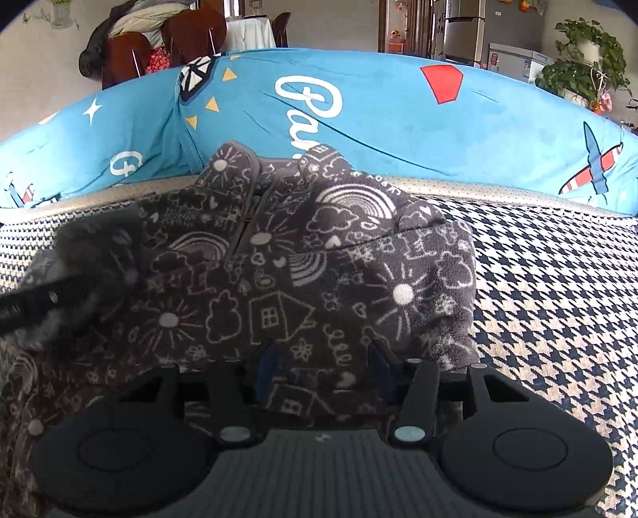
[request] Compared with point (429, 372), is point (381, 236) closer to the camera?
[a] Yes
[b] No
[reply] b
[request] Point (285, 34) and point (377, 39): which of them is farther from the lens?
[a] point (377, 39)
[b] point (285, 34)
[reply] a
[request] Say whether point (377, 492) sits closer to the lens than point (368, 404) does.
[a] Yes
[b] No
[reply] a
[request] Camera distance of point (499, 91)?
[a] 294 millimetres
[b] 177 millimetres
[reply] a
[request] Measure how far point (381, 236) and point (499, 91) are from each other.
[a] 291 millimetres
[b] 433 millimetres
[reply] a
